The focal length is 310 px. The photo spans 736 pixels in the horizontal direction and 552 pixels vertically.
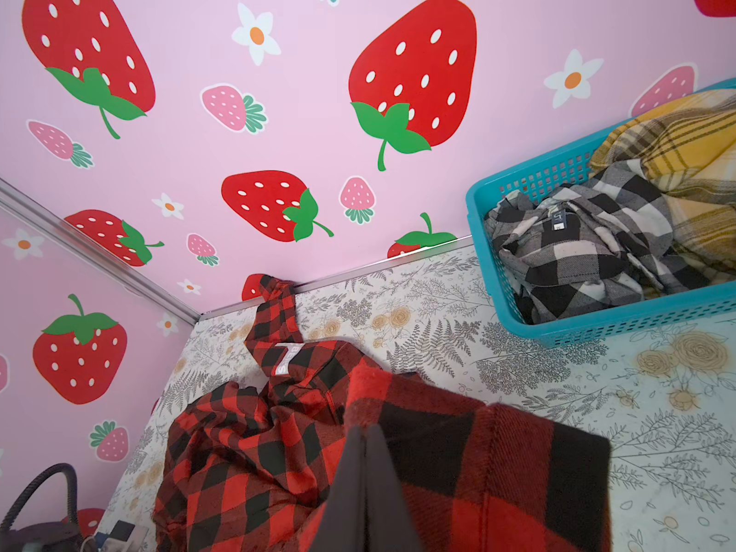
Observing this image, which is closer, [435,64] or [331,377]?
[435,64]

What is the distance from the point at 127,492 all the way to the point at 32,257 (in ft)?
1.64

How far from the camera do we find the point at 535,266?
0.37 meters

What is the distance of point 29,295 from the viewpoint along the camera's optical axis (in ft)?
2.08

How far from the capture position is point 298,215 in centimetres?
61.3

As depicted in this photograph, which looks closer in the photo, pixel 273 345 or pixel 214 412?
pixel 214 412

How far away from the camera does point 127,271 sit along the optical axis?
78.6 centimetres

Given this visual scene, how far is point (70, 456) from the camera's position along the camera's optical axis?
64.1 centimetres

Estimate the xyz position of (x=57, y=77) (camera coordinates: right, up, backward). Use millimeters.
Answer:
(-471, 282, -460)

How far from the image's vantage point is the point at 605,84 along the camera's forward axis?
1.291 feet

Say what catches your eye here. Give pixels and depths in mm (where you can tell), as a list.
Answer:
- yellow plaid shirt [718, 167]: 314 mm
- teal mesh basket [600, 329]
- black-and-white shirt [575, 253]: 338 mm

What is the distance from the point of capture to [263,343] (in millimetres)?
638

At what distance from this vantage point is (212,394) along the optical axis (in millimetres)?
587

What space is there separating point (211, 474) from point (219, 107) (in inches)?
20.66

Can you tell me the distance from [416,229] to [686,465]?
0.45m

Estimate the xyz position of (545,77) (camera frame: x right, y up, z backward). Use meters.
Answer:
(0.229, 0.240, -0.395)

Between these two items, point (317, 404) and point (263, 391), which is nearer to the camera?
point (317, 404)

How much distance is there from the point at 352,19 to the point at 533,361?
0.46 metres
